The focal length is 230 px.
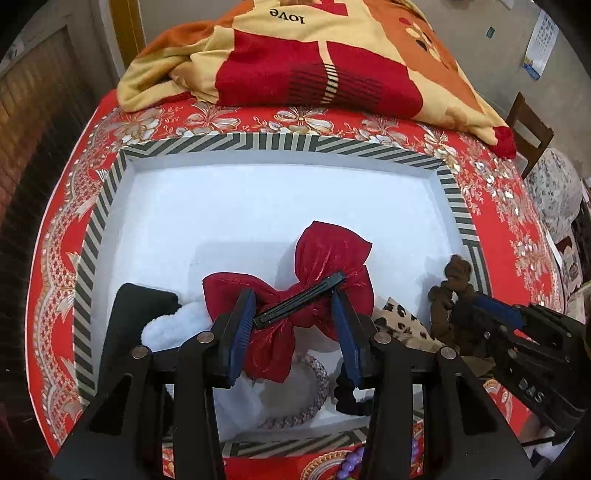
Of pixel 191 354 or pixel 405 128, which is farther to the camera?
pixel 405 128

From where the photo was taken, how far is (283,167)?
0.20m

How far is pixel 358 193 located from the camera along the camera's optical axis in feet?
0.66

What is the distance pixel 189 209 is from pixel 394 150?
0.637 ft

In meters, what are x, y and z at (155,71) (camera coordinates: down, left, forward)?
(-0.238, 0.190, 0.206)

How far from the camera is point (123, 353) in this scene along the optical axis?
0.294ft

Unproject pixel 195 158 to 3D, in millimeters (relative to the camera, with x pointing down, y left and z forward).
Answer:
(-75, 88, 183)

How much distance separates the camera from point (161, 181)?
180 millimetres

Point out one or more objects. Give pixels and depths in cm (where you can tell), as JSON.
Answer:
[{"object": "white fluffy scrunchie", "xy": [174, 325], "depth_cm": 10.3}, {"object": "red satin bow hair clip", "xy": [325, 292], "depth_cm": 11.7}, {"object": "white tray", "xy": [259, 207], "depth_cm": 18.2}, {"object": "dark scrunchie", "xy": [347, 391], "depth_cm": 11.9}, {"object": "beaded band", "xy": [307, 403]}, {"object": "folded patchwork blanket", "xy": [314, 63], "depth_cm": 21.6}]

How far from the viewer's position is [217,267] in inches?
6.24

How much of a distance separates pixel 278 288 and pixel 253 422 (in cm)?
9.3

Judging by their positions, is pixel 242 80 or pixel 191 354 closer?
pixel 191 354

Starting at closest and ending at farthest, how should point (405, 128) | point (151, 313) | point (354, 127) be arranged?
point (151, 313), point (354, 127), point (405, 128)

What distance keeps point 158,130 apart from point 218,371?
0.26 metres

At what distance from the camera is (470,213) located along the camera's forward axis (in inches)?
6.69

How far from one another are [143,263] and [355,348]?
160 mm

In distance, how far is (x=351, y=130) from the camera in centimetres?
24.1

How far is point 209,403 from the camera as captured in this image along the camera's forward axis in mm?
50
